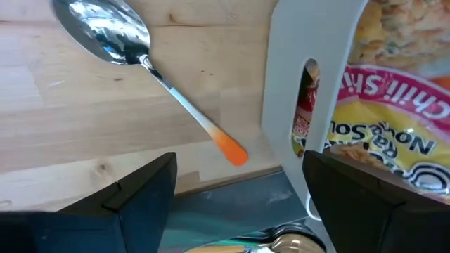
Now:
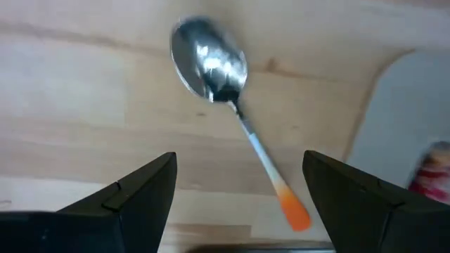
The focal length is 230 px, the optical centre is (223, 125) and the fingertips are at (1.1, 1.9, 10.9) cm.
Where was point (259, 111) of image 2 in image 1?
[172, 65]
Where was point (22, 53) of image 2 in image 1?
out of view
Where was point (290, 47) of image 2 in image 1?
out of view
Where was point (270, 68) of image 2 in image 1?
[170, 21]
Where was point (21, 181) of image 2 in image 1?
out of view
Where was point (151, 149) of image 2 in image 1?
[80, 122]
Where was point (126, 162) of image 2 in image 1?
[60, 141]
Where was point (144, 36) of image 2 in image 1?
[27, 7]
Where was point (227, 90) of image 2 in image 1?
[131, 49]
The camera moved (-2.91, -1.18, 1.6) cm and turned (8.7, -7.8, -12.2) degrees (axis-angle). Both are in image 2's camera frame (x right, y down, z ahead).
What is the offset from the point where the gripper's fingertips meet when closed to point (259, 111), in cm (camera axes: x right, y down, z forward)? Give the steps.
In image 1: (172, 65)
Lens distortion: small
With the camera's turn undone = (172, 65) rotated by (-8.7, 7.8, 12.2) degrees = (214, 96)
Disparity in x = 214 − 259 = -45 px
Pixels from centre = 214 − 223 = -9 px
Depth = (focal length × move right − pixels from centre × move ahead) / disparity = (230 × (-2.91) − (-9) × 1.6) / (-45) = (-669.3 − (-14.4)) / (-45) = -654.9 / (-45) = 14.6 cm
Right of the camera = (x − centre x) × depth / focal length = (259 − 223) × 14.6 / 230 = 2.3 cm
Down from the camera = (y − centre y) × depth / focal length = (111 − 125) × 14.6 / 230 = -0.9 cm
From the fingertips = (right, down, depth) − fingertips = (2.3, -0.9, 14.6) − (1.1, 1.9, 10.9) = (1.2, -2.8, 3.7) cm
Between the fingers? no
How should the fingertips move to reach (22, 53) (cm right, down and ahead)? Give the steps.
In image 1: out of view, so can't triangulate
Depth by eye ≈ 12.5 cm
Right of the camera = (x − centre x) × depth / focal length = (22 − 223) × 12.5 / 230 = -10.9 cm
Down from the camera = (y − centre y) × depth / focal length = (53 − 125) × 12.5 / 230 = -3.9 cm
From the fingertips = (right, down, depth) − fingertips = (-10.9, -3.9, 12.5) − (1.1, 1.9, 10.9) = (-12.0, -5.8, 1.6) cm
Between the fingers? no
